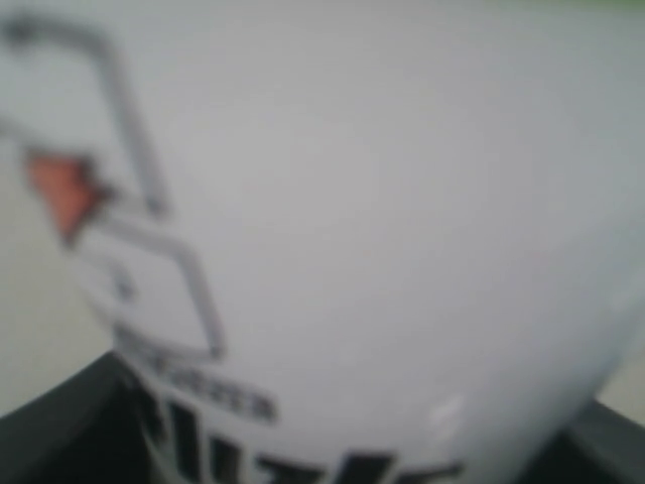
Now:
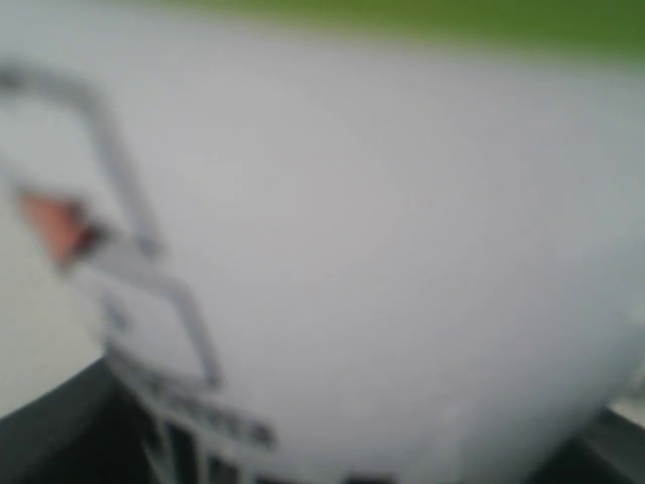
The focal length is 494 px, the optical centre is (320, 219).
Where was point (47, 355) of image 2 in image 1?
[34, 362]
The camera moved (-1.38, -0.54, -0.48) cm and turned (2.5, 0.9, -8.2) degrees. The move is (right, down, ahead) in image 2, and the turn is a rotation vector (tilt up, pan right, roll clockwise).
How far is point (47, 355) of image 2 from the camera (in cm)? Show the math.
In image 1: (34, 362)
Lens distortion: small
With the camera's turn undone = (34, 362) rotated by (-2.5, -0.9, 8.2) degrees = (1, 343)
Parallax in x = 1 - 47 = -46 px
Pixels from centre = 1 - 320 = -319 px
Depth = (focal length * move right - pixels from centre * move ahead) / parallax = (494 * (-1.38) - (-319) * (-0.48)) / (-46) = (-681.72 - 153.12) / (-46) = -834.84 / (-46) = 18.1 cm
